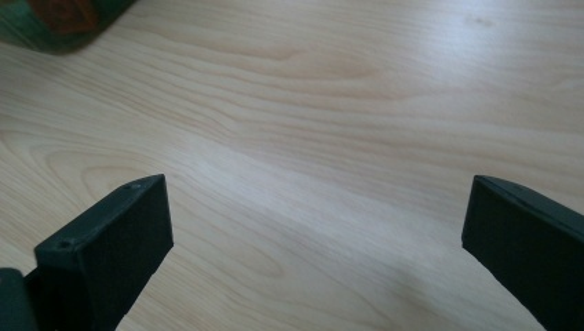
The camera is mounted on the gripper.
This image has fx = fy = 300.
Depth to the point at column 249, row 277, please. 0.132 m.
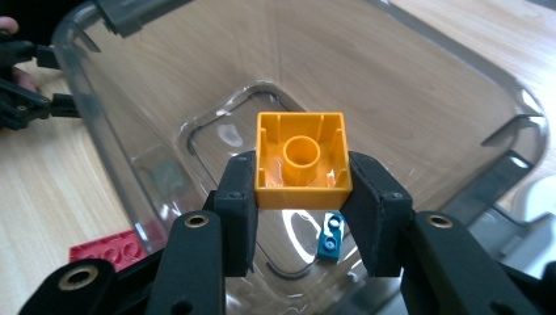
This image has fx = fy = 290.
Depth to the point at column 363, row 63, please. 0.198 m.
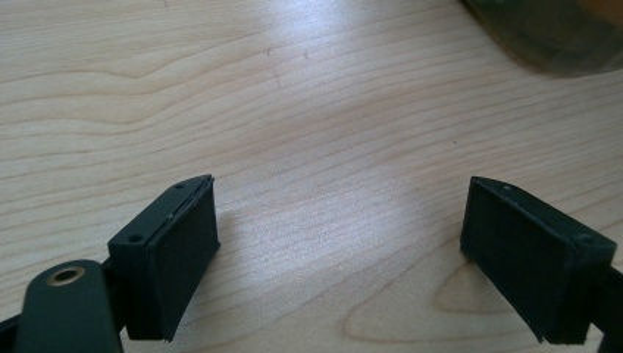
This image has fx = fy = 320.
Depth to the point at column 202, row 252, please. 0.081 m.
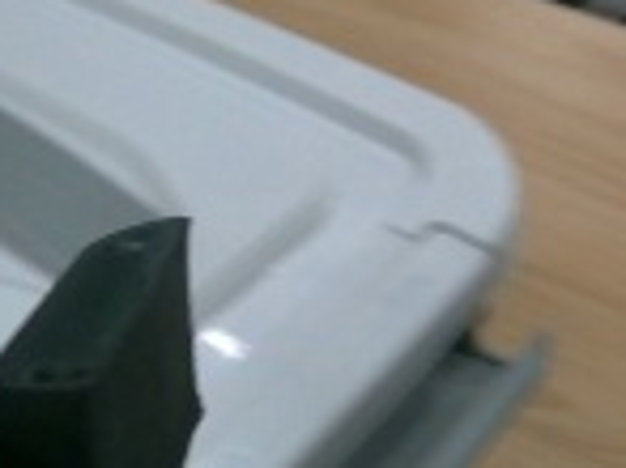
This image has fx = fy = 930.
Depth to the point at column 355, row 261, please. 0.205 m.
